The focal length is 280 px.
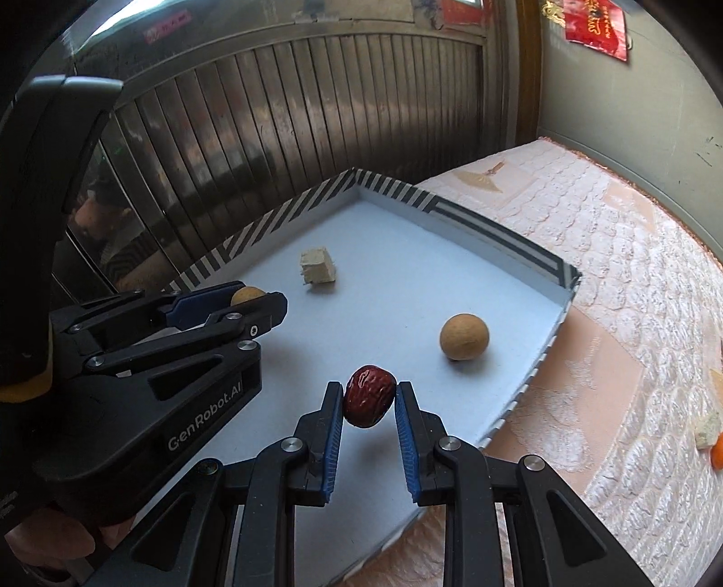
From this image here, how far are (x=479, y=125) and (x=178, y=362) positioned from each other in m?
0.65

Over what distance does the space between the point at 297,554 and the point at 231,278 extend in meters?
0.21

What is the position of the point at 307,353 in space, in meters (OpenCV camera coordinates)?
(-0.035, 0.020, 0.172)

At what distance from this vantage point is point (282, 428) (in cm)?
14.4

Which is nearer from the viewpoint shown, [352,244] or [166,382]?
[166,382]

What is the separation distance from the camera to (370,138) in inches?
13.22

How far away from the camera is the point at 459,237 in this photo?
0.21 m

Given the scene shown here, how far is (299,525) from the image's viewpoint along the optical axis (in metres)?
0.11

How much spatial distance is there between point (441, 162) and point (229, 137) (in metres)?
0.39

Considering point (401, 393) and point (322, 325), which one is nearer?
point (401, 393)

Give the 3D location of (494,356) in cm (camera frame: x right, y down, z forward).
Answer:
(7.8, 2.1, 15.3)

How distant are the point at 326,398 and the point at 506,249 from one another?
0.16 m

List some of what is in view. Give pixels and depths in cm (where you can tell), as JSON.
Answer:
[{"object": "tan fruit", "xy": [246, 294]}, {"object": "wrinkled red date", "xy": [369, 396], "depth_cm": 11.2}]

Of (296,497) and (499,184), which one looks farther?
(499,184)

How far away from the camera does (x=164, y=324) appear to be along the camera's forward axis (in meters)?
0.12

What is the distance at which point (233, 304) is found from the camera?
14.8 centimetres

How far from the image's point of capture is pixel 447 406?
0.461ft

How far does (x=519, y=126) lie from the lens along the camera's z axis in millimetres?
476
